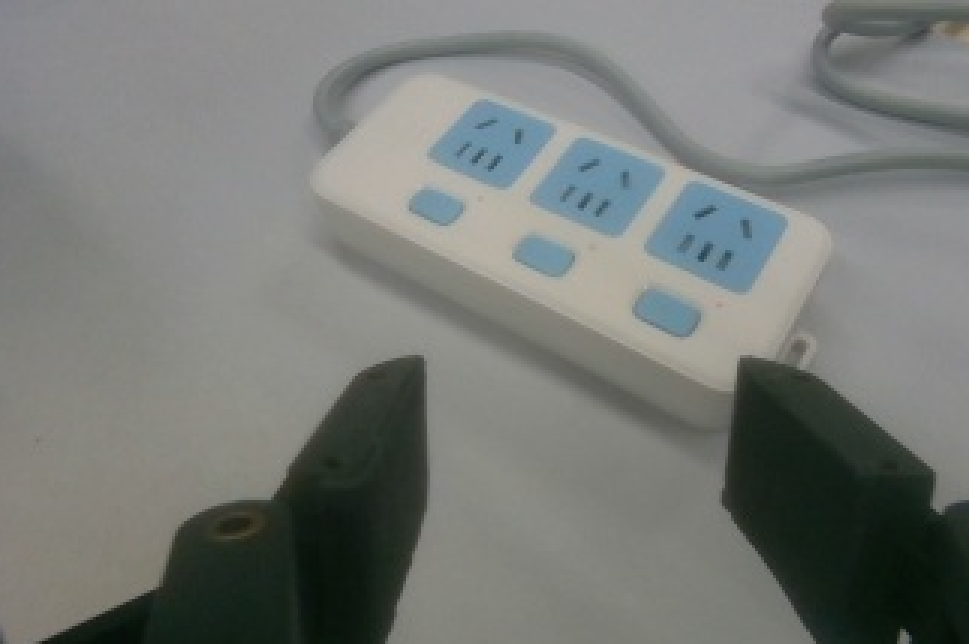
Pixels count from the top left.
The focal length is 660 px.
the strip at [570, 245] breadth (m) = 0.074
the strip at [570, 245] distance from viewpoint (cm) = 20.5
